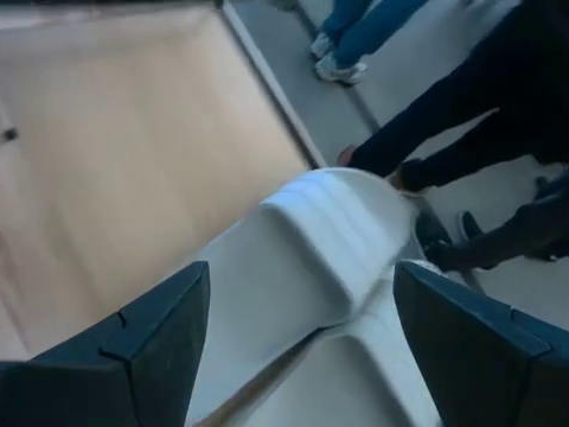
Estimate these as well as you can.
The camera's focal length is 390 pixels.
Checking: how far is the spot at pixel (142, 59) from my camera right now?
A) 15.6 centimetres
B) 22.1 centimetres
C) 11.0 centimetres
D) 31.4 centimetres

D

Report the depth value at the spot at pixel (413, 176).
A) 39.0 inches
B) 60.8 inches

B

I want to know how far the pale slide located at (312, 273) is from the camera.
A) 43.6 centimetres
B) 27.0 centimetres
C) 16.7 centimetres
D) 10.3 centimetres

B

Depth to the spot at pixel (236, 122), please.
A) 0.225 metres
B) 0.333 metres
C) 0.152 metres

B

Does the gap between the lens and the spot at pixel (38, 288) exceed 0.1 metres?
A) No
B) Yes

B

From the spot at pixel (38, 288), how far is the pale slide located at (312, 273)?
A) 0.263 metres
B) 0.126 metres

A

